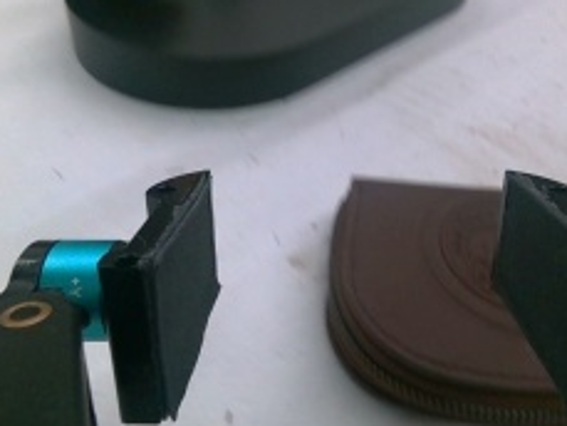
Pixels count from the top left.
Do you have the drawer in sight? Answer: no
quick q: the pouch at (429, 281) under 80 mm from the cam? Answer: no
